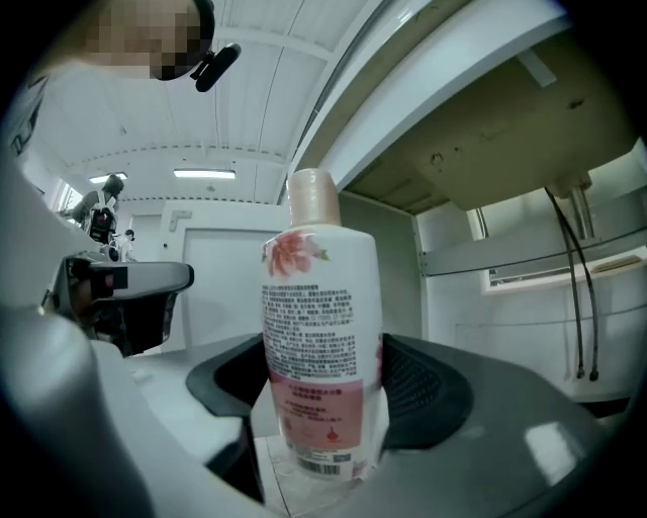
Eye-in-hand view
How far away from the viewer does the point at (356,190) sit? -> About 39.2 centimeters
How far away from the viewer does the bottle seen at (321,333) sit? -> About 5.6 centimeters
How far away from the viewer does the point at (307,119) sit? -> About 168.6 centimeters
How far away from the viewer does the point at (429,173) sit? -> About 19.4 centimeters
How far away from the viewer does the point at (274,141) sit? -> About 217.1 centimeters
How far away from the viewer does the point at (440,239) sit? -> About 47.6 centimeters
